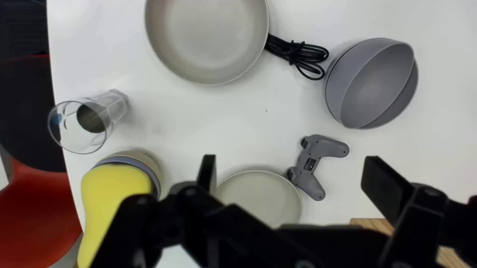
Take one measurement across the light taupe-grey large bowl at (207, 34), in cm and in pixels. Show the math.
Actual span ≈ 21.2 cm
Opposite edges: (149, 42), (265, 42)
Apparent span = 265 − 149 = 116 px
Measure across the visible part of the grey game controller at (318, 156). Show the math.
Actual span ≈ 13.2 cm
Opposite edges: (301, 189), (329, 138)
Apparent span = √((329 − 301)² + (189 − 138)²) = 58 px
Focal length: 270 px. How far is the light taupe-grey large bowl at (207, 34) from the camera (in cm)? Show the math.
Distance = focal length × actual span ÷ apparent span = 270 × 21.2 ÷ 116 = 49.3 cm
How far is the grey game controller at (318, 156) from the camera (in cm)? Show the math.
Distance = focal length × actual span ÷ apparent span = 270 × 13.2 ÷ 58 = 61.4 cm
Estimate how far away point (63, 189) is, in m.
1.164
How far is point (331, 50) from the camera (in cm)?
54.7
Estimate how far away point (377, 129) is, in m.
0.609
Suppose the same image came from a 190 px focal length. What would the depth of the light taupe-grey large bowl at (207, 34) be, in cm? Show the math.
Distance = focal length × actual span ÷ apparent span = 190 × 21.2 ÷ 116 = 34.7 cm
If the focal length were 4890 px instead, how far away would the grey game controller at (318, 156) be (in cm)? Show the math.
Distance = focal length × actual span ÷ apparent span = 4890 × 13.2 ÷ 58 = 1112.9 cm
